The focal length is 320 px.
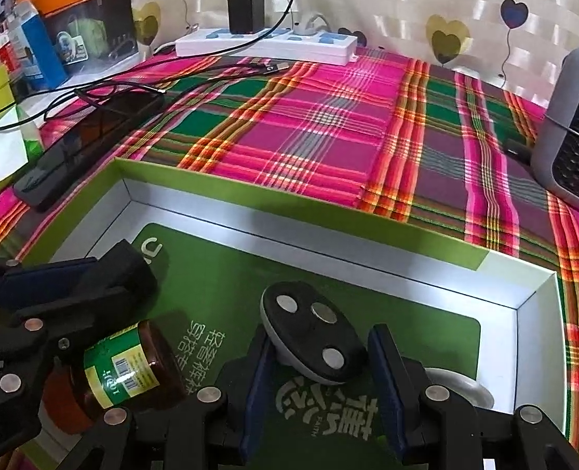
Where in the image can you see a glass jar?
(130, 372)

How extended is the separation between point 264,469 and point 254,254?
9.8 centimetres

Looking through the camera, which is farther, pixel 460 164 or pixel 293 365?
pixel 460 164

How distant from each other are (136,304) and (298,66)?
309 mm

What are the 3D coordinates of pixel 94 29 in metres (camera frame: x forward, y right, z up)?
(0.358, -0.318, 0.329)

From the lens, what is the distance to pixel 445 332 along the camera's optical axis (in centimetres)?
12.6

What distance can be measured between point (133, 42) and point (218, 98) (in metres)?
0.325

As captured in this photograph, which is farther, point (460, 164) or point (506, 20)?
point (506, 20)

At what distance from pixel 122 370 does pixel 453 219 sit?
0.185m

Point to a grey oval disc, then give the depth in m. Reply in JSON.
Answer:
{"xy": [311, 336], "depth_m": 0.106}

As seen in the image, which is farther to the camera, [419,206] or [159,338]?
[419,206]

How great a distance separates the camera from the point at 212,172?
204mm

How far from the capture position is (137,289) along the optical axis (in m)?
0.131

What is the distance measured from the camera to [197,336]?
5.06 inches

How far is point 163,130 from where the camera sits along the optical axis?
24.2 centimetres

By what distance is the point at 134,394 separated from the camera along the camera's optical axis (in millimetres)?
89

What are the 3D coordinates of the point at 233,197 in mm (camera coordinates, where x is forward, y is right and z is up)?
(151, -27, 18)

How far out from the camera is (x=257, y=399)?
0.080m

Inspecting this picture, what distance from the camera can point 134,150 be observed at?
0.752 feet
